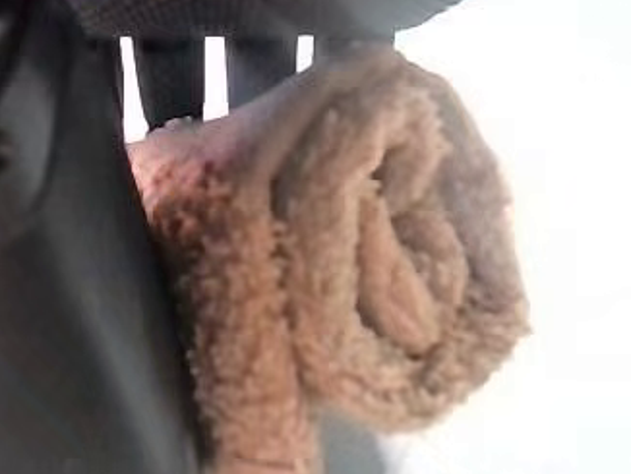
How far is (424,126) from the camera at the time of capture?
8.5 centimetres

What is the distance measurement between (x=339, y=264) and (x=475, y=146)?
0.091 feet

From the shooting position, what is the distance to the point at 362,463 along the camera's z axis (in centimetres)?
13.8

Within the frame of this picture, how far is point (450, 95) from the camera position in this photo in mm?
87

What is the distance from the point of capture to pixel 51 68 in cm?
5.6

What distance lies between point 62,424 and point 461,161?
0.065m

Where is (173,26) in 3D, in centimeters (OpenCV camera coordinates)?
(-1.8, -2.7, 7.1)

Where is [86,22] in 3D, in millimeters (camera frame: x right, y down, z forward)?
(-28, -26, 67)

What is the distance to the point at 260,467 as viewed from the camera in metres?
0.087

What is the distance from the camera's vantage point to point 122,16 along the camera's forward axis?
0.068 meters

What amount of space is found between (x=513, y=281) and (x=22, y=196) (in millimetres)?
69

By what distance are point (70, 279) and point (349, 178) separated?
0.038 m

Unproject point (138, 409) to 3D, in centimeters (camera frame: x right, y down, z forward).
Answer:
(-2.3, 2.2, 7.5)

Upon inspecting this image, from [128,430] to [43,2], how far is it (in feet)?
0.176

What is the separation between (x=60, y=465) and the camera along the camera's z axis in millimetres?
74

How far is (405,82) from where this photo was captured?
0.269ft

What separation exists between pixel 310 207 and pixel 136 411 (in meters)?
0.035

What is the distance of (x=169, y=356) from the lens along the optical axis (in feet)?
0.259
